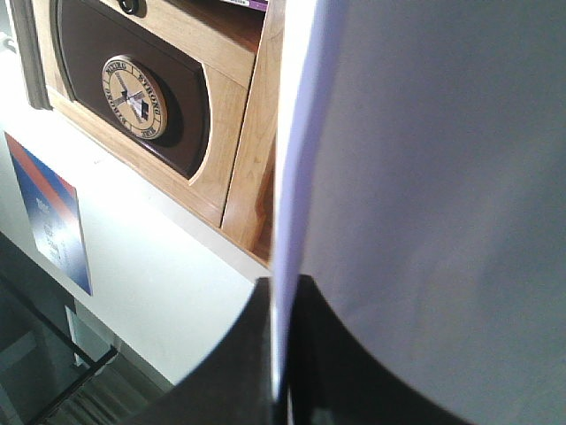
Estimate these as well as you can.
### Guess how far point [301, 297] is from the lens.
10.3cm.

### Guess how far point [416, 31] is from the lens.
30.1cm.

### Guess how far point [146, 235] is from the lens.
108.8cm.

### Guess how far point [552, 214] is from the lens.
25.2cm.

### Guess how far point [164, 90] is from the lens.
77.6cm.

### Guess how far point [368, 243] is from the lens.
29.7cm.

